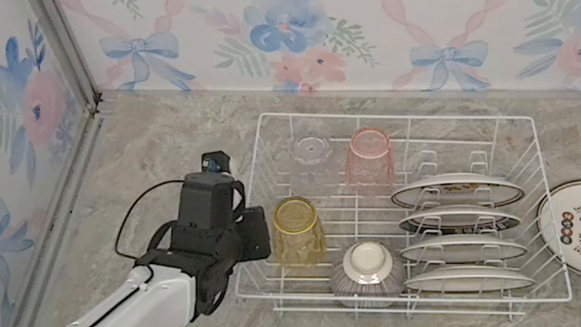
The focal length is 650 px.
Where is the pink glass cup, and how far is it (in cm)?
(376, 168), 101.8 cm
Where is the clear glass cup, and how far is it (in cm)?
(316, 144), 101.8 cm
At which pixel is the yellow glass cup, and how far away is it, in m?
(299, 240), 0.925 m
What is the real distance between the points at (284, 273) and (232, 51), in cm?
44.9
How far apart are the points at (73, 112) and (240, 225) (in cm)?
58.4
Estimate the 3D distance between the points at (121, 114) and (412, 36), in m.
0.558
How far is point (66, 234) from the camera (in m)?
1.058
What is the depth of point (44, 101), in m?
1.129
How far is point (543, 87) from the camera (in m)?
1.266
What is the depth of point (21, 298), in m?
1.017
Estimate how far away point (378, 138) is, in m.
1.029
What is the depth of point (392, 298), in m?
0.920
